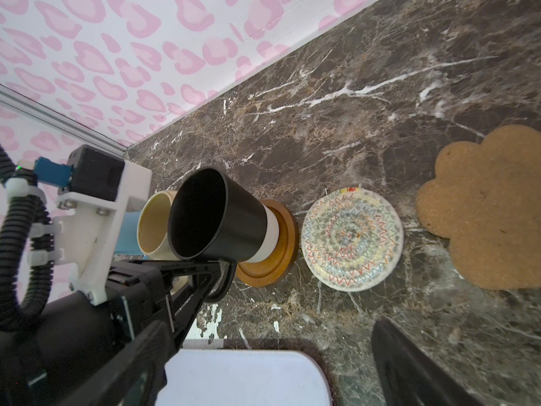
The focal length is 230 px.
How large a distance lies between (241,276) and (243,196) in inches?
4.98

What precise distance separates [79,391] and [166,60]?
55.2 cm

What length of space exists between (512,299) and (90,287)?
291mm

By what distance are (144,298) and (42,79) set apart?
2.338 ft

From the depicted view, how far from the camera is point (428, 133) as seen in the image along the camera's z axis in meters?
0.23

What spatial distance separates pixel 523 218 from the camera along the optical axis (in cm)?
17.4

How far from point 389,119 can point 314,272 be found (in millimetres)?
183

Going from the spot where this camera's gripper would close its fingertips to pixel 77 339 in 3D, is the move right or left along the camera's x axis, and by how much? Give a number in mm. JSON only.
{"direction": "left", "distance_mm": 104}

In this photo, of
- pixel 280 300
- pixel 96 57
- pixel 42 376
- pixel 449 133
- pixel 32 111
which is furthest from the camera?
pixel 32 111

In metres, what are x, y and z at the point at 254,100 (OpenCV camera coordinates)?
(-0.030, -0.175, 0.419)

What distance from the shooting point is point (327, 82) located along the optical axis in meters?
0.33

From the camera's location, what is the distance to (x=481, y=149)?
200 millimetres

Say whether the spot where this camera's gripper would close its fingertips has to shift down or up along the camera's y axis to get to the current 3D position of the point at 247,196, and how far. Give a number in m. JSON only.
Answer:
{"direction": "up", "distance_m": 0.057}

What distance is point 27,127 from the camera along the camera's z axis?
0.61 m

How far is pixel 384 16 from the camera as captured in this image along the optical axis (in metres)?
0.31

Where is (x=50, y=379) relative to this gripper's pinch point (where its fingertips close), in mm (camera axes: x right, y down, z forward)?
(-108, 33, 18)

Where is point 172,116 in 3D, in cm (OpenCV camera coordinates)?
(-26.1, -21.4, 60.4)

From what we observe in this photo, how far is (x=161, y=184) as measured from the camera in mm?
533

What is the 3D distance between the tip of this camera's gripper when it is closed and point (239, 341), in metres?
0.23

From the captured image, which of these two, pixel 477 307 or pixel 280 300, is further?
pixel 280 300

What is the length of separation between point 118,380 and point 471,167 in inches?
10.58

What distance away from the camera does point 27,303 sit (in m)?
0.12

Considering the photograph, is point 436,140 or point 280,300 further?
point 280,300

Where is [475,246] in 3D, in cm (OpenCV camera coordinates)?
(16.5, 3.3, 18.5)

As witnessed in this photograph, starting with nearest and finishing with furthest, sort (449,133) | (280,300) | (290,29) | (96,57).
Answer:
1. (449,133)
2. (280,300)
3. (290,29)
4. (96,57)

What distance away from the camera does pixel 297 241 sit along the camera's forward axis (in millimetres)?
279

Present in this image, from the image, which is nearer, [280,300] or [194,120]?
[280,300]
